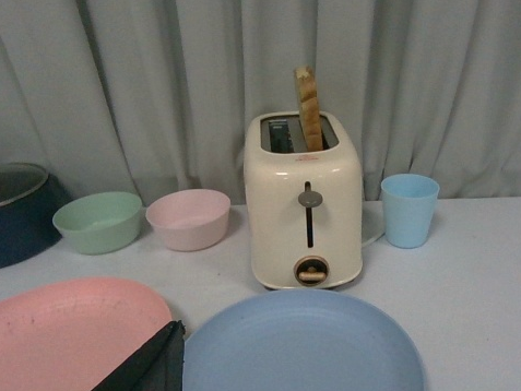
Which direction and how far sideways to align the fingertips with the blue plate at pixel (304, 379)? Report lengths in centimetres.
1.3 centimetres to the left.
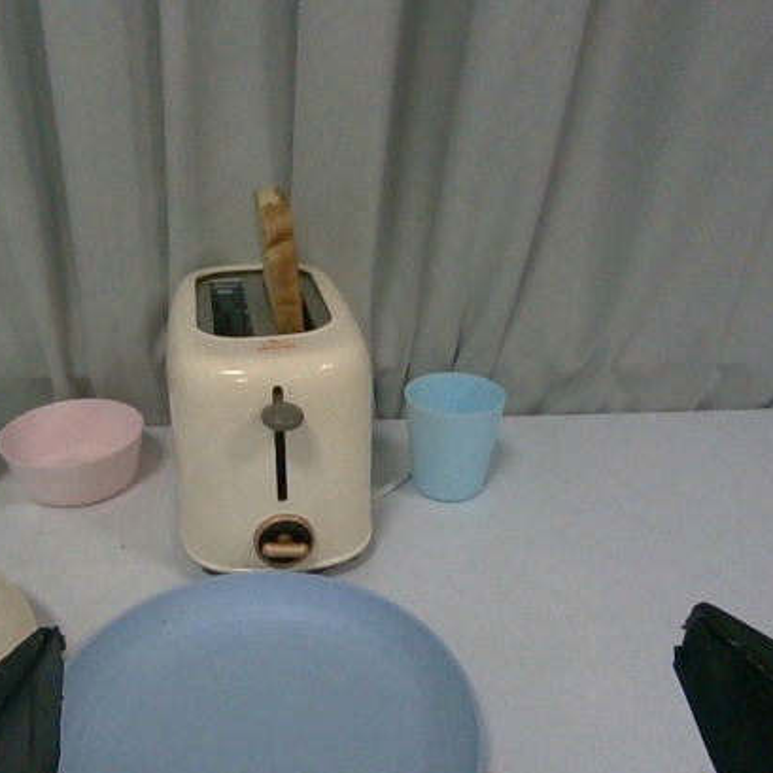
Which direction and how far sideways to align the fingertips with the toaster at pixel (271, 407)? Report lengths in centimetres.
1.3 centimetres to the left.
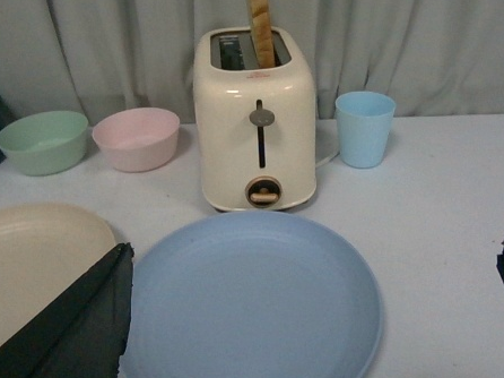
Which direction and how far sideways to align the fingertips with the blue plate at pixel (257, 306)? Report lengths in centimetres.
1.3 centimetres to the left.
